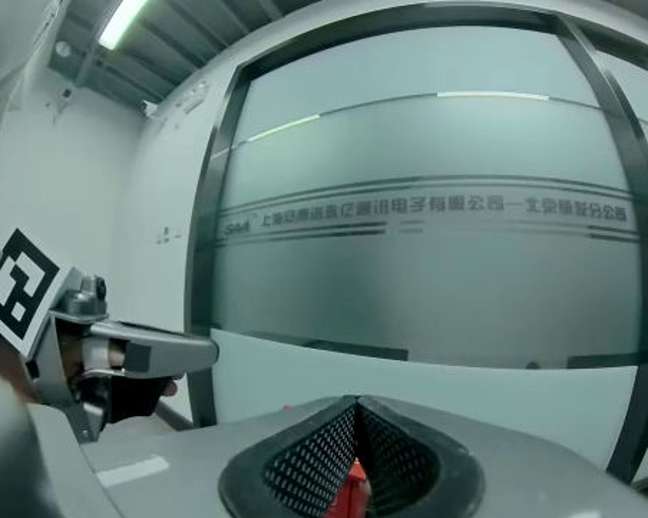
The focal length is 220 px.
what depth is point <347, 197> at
Roughly 83.2 centimeters.
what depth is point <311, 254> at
Roughly 86.3 centimeters.
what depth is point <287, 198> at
Roughly 96.5 centimeters.
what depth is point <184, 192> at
Roughly 128.4 centimeters.
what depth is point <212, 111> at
Roughly 132.7 centimeters.
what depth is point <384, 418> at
Roughly 7.4 centimeters.
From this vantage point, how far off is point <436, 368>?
Roughly 58.6 centimeters.
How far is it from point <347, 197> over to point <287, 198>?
Roughly 28.7 centimeters.
